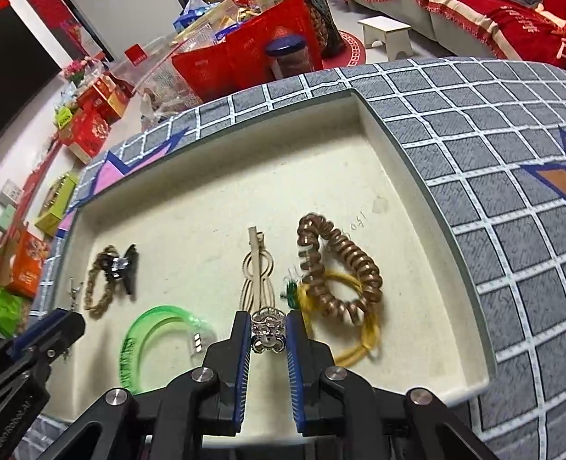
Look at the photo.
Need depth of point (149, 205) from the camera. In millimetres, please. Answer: approximately 242 mm
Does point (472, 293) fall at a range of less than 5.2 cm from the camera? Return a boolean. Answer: false
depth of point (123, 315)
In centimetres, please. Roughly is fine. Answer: approximately 18 cm
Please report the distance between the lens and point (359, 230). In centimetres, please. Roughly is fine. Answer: approximately 17 cm
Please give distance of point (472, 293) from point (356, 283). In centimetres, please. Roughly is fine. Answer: approximately 6 cm
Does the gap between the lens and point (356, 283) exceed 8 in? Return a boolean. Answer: false
